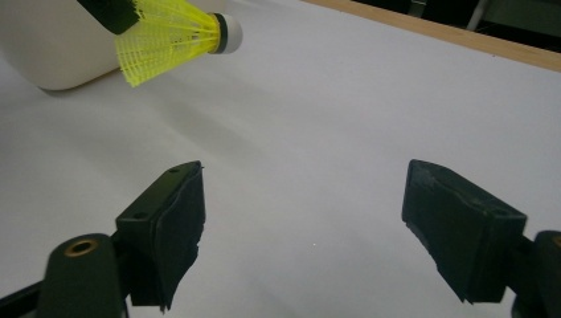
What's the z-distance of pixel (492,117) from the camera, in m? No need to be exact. 0.26
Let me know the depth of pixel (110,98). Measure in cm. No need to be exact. 28
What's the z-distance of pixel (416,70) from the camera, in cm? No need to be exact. 31
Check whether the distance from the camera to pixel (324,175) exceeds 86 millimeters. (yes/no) yes
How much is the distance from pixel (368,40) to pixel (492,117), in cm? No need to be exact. 17
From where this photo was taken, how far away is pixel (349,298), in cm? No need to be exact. 15
